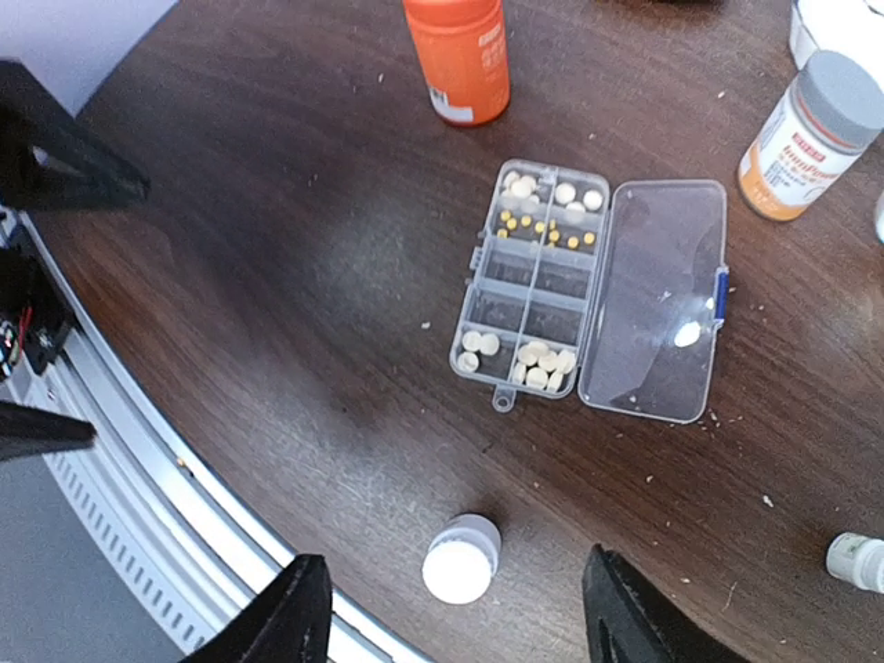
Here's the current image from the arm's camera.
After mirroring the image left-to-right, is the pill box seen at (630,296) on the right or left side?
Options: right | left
left
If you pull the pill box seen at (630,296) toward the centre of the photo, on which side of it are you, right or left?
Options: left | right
left
